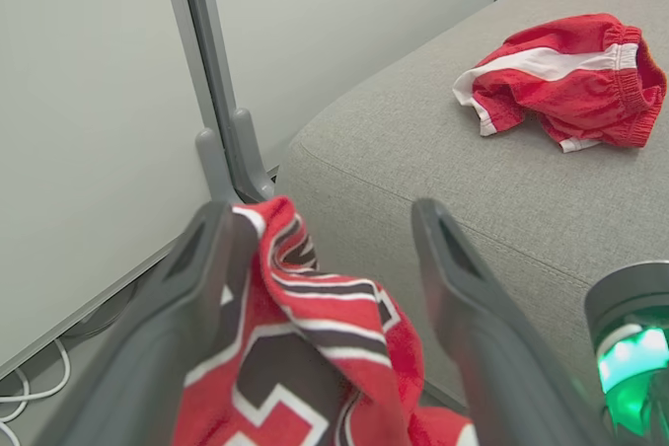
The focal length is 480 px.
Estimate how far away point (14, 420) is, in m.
0.661
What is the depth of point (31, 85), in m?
0.563
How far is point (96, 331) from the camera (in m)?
0.767
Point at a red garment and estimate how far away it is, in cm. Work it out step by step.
Location: (569, 71)
Edges: (555, 20), (564, 150)
Span in pixels = √((564 - 555)² + (150 - 20)²) = 130 px
Real span ≈ 12.6 cm
Distance from the camera = focal length · real span / span in pixels = 480 · 12.6 / 130 = 46.5 cm
